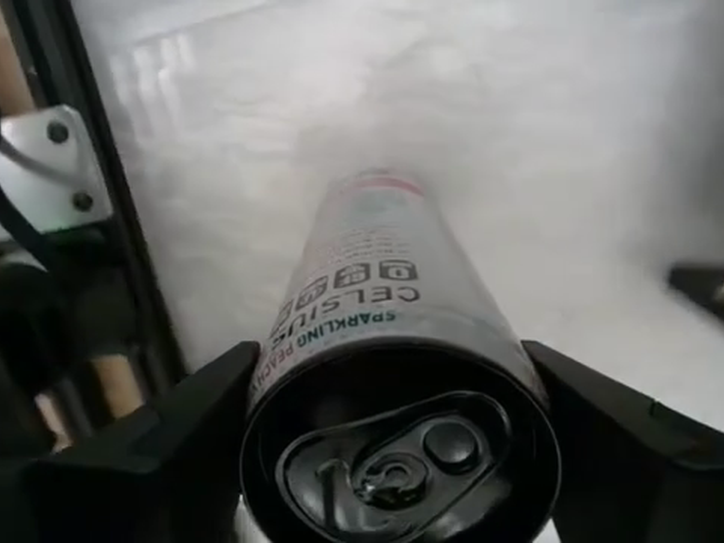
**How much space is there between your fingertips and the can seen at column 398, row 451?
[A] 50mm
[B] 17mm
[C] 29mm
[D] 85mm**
[C]

